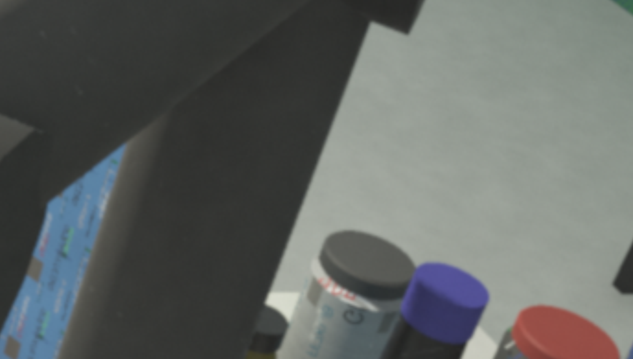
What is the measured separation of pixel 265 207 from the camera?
1.709 ft

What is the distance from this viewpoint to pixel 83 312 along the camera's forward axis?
54.8cm

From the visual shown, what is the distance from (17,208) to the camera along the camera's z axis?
382mm

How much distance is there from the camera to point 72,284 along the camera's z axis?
776 millimetres

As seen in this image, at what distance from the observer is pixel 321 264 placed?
37.87 inches

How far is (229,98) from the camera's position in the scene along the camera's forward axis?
1.645 ft

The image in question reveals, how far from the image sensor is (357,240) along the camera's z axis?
0.983 metres
